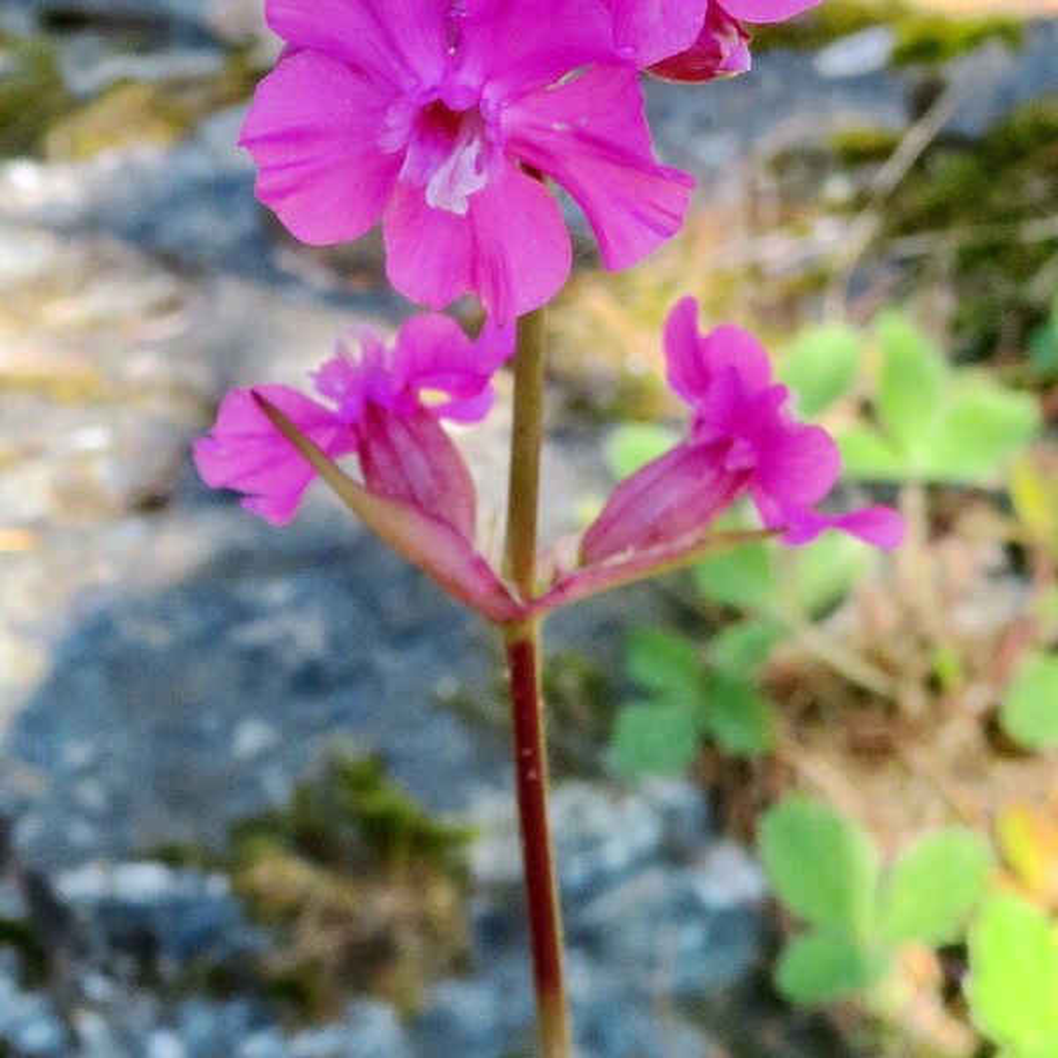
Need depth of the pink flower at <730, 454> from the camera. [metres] Approximately 0.115 m.
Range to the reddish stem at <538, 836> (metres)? Approximately 0.111 m.
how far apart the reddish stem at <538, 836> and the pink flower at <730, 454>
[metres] Approximately 0.023 m.
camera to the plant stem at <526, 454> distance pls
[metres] Approximately 0.105 m.
